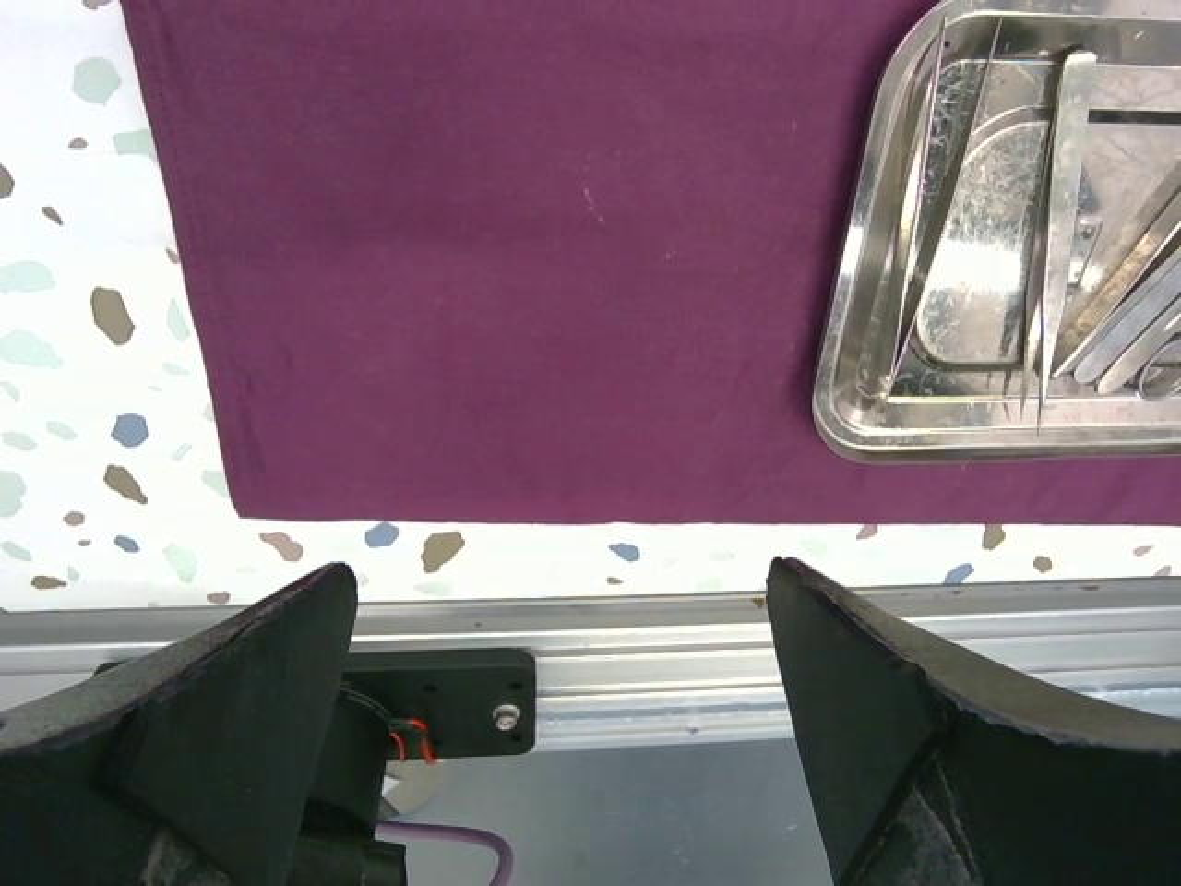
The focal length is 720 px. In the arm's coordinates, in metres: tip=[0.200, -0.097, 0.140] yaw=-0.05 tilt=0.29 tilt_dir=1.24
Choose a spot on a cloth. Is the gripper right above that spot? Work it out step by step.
Cloth: at (510, 248)
Where the gripper would land: (546, 327)
Gap right in the image: about -0.011 m
Gap up in the image: about 0.028 m
Image right, in the arm's axes = (cos(yaw), sin(yaw)) = (cos(-0.05), sin(-0.05)) = (0.999, -0.050)
Image up, in the arm's axes = (-sin(yaw), cos(yaw)) = (0.050, 0.999)
Move = gap right * image right + gap up * image up = -0.011 * (0.999, -0.050) + 0.028 * (0.050, 0.999) = (-0.010, 0.029) m
New position = tip + move = (0.200, -0.097) + (-0.010, 0.029) = (0.190, -0.068) m
Length of the move = sqrt((-0.010)^2 + 0.029^2) = 0.031 m
Lined up (within 0.02 m)? 0.031 >= 0.02, so no
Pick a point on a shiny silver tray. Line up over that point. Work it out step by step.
Shiny silver tray: at (949, 405)
Where the gripper would land: (546, 327)
Gap right in the image: about 0.159 m
Gap up in the image: about -0.035 m
Image right, in the arm's axes = (cos(yaw), sin(yaw)) = (cos(-0.05), sin(-0.05)) = (0.999, -0.050)
Image up, in the arm's axes = (-sin(yaw), cos(yaw)) = (0.050, 0.999)
Move = gap right * image right + gap up * image up = 0.159 * (0.999, -0.050) + (-0.035) * (0.050, 0.999) = (0.157, -0.043) m
New position = tip + move = (0.200, -0.097) + (0.157, -0.043) = (0.357, -0.140) m
Length of the move = sqrt(0.157^2 + (-0.043)^2) = 0.163 m
Lined up before moving (within 0.02 m)? 0.163 >= 0.02, so no
